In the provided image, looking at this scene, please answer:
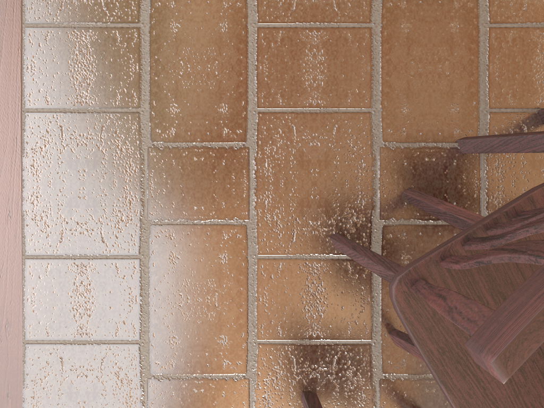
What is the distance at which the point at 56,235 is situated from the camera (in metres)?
1.67

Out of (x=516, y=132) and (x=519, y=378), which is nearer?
(x=519, y=378)

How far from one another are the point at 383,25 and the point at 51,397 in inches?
69.3

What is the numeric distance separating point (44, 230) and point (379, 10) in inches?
55.7

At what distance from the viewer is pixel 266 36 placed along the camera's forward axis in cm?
167

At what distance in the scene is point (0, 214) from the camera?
167 cm

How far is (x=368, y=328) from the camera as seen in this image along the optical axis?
5.47ft

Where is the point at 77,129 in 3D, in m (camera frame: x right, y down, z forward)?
(-0.69, -0.26, 1.67)

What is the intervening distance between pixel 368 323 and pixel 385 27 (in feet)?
3.44

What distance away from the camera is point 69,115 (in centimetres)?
167

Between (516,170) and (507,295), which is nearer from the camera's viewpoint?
(507,295)

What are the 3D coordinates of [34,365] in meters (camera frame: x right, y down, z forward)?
(-0.84, 0.57, 1.67)

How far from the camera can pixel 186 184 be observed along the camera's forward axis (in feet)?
5.46

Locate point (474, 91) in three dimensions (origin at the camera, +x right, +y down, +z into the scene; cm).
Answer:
(72, -40, 167)

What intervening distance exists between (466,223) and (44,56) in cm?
149

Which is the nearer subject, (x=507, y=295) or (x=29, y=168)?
(x=507, y=295)

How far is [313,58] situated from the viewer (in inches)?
65.6

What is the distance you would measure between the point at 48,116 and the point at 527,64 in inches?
67.1

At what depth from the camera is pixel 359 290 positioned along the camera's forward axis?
167 cm

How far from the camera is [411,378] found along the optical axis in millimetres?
1666

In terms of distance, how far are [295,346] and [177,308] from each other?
439mm
